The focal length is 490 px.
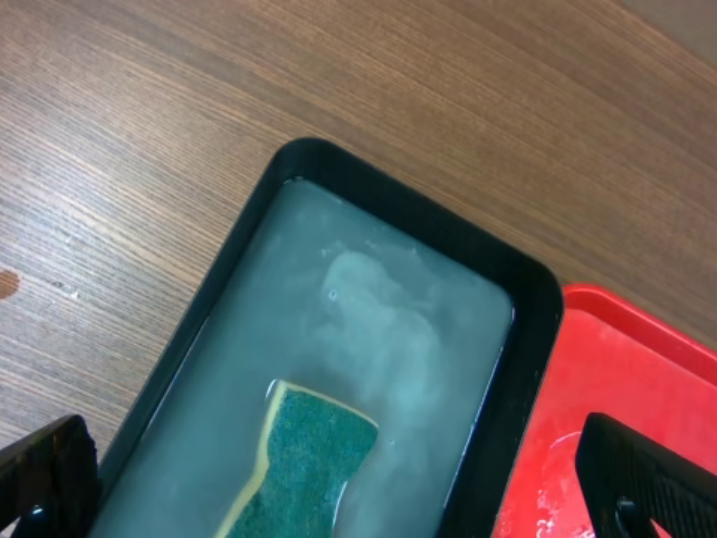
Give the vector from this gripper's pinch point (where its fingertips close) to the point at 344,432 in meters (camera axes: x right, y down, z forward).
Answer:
(-0.003, 0.057, 0.174)

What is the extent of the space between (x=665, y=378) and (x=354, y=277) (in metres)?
0.229

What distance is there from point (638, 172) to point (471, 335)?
7.81 inches

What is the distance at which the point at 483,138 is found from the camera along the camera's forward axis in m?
0.346

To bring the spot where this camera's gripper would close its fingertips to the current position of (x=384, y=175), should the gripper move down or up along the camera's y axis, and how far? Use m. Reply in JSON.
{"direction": "up", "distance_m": 0.085}

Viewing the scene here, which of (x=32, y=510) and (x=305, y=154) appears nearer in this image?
(x=32, y=510)

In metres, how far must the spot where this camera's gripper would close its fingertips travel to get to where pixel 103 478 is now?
0.176

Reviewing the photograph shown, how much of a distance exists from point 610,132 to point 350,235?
0.759 feet

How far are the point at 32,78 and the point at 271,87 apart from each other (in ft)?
0.451

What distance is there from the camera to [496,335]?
31.1 centimetres

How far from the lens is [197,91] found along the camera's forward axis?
0.294m

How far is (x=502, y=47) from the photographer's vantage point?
1.210 feet

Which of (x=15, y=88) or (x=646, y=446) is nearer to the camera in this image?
(x=646, y=446)

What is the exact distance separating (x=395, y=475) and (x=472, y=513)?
1.77 inches

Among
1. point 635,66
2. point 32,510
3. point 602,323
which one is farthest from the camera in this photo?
point 635,66

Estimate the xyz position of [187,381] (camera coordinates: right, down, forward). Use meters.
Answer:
(-0.091, 0.060, 0.254)

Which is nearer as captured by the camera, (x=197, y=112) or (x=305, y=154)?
(x=305, y=154)

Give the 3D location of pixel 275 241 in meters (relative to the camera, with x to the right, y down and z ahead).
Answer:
(-0.049, -0.016, 0.284)

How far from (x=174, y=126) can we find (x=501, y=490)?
0.274 metres

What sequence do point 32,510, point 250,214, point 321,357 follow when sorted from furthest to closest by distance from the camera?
point 321,357 > point 250,214 > point 32,510

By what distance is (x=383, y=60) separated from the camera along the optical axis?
0.337 meters

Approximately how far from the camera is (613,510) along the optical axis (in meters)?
0.086

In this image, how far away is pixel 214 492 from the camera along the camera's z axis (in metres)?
0.247

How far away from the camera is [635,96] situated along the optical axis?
1.298ft

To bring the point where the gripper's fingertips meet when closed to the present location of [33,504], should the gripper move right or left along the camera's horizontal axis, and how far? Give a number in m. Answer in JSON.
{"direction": "left", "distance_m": 0.048}

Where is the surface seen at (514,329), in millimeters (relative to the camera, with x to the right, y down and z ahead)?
(98, 38, 311)

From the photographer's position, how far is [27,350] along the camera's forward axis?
23.8cm
